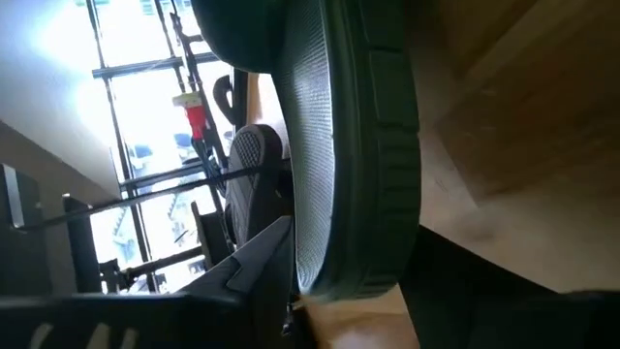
The gripper-frame vertical offset from the gripper line to the dark green slide near (354, 145) comes out to 3.7 cm up.
